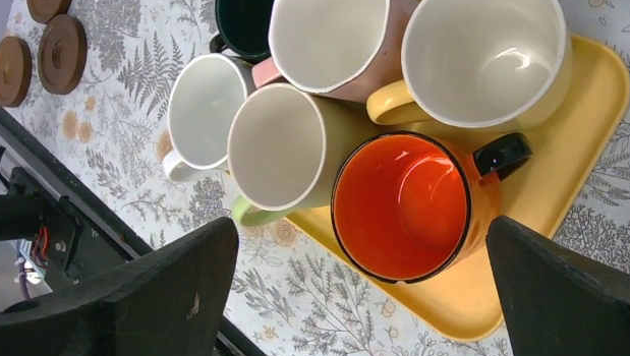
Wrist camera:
If I'm looking through this camera, how far away is point (467, 169)?
A) 23 cm
B) 37 cm
Answer:
A
depth check: point (599, 80) vs point (229, 82), which is farther
A) point (599, 80)
B) point (229, 82)
Answer:
B
Between point (5, 52) and point (485, 339), which is at greater depth?
A) point (485, 339)
B) point (5, 52)
Answer:
B
What depth would a depth sensor at the camera report for point (368, 206)?
A) 14 cm
B) 134 cm
C) 63 cm
D) 29 cm
Answer:
D
Please verify whether the lens is less than 20 cm from point (404, 275).
A) Yes
B) No
Answer:
B
What's the length of the vector from point (5, 52) to point (599, 80)?
A) 561 cm
B) 156 cm
C) 296 cm
D) 83 cm
Answer:
D
